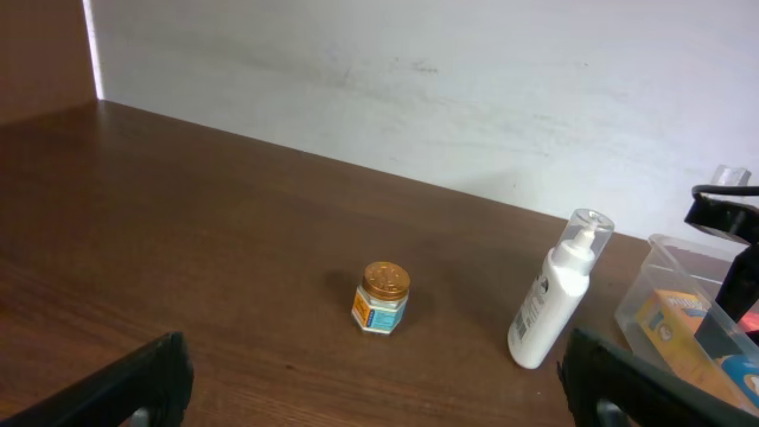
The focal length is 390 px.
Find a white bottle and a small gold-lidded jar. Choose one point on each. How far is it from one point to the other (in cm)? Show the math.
White bottle: at (560, 285), depth ≈ 28.1 cm
Small gold-lidded jar: at (381, 298), depth ≈ 30.3 cm
Difference across the image ≈ 13.2 cm
Depth difference = 30.3 − 28.1 = 2.2 cm
Straight-line distance = √(difference across the image² + depth difference²) = √(13.2² + 2.2²) = 13.4 cm
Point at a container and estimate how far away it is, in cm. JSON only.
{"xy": [683, 336], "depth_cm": 30.7}
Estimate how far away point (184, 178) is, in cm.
48.6
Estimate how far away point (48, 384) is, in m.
0.234
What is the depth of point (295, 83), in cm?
59.2
